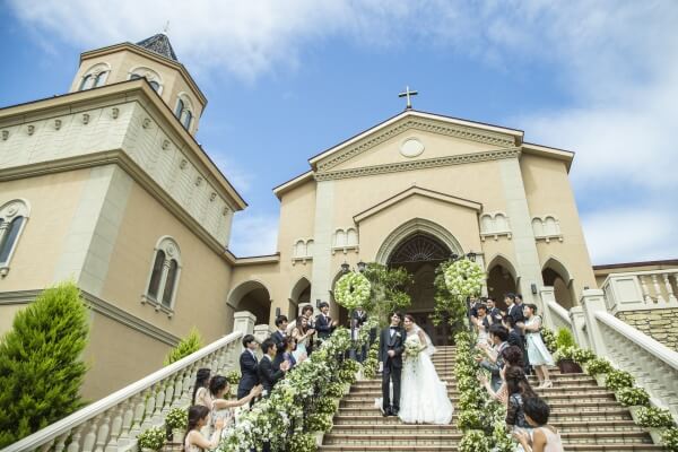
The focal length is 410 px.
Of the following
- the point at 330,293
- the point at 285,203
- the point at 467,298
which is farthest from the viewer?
the point at 285,203

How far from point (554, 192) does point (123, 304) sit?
17.3m

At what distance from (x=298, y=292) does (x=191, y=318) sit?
493 centimetres

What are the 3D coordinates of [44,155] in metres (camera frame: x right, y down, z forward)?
(-10.38, -2.49, 14.58)

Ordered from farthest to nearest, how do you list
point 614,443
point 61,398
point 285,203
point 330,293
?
point 285,203 → point 330,293 → point 61,398 → point 614,443

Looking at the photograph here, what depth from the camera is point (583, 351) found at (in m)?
9.02

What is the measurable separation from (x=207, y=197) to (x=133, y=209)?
17.3ft

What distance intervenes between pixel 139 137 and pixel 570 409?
49.1 feet

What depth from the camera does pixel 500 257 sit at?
16562 millimetres

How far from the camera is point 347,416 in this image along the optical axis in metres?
8.02

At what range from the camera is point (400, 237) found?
17.5 metres

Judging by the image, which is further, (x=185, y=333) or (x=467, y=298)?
(x=185, y=333)

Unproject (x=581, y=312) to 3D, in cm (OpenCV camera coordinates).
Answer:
(624, 223, 1065)

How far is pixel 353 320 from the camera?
11680 mm

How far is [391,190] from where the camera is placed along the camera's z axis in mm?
19547

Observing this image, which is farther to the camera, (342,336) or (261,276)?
(261,276)

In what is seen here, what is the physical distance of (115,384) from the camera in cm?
1196

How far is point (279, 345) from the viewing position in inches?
284

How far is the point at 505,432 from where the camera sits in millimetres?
5133

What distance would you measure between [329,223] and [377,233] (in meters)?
2.94

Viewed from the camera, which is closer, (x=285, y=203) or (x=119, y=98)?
(x=119, y=98)

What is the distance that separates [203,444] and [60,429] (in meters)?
3.40

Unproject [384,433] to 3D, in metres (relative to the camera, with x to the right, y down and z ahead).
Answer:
(0.80, 3.65, 7.27)
